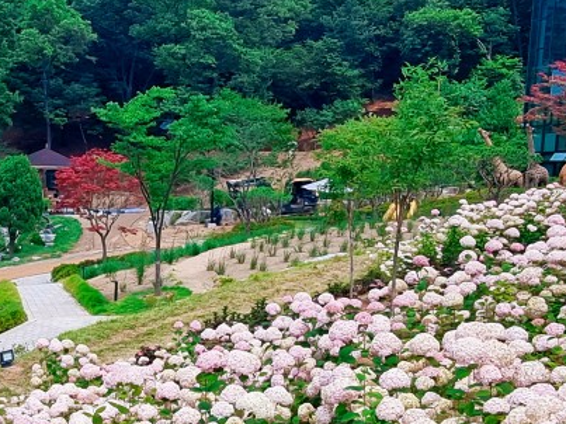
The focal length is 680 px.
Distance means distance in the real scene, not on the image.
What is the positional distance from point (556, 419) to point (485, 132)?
56.8ft

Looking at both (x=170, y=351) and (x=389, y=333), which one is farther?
(x=170, y=351)

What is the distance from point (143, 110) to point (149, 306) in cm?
426

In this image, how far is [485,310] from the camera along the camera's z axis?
6585 millimetres

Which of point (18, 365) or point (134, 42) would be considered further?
point (134, 42)

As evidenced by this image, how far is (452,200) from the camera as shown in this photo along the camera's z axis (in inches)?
736

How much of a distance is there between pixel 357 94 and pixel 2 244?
69.7 feet

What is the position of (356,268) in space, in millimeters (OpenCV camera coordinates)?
(1107, 908, 11208)

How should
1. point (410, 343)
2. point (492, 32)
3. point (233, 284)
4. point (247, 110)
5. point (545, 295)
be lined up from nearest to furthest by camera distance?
point (410, 343) < point (545, 295) < point (233, 284) < point (247, 110) < point (492, 32)

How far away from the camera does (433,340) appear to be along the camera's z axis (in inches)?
196

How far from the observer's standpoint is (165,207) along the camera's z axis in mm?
14992

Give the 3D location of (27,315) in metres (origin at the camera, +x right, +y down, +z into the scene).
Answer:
(-4.89, 1.99, 12.31)

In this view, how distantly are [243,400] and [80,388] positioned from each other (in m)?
2.13

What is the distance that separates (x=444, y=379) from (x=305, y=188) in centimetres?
2001

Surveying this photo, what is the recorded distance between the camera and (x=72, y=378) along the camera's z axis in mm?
6275

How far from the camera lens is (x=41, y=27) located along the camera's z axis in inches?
1325

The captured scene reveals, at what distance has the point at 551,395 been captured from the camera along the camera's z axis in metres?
4.03

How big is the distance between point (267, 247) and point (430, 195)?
625cm

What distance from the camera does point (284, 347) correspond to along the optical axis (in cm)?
578

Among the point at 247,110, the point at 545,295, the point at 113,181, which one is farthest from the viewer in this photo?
the point at 247,110

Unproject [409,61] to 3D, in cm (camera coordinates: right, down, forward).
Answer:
(630, -783, 3682)

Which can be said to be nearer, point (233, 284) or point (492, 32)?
point (233, 284)

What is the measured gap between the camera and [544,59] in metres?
26.8
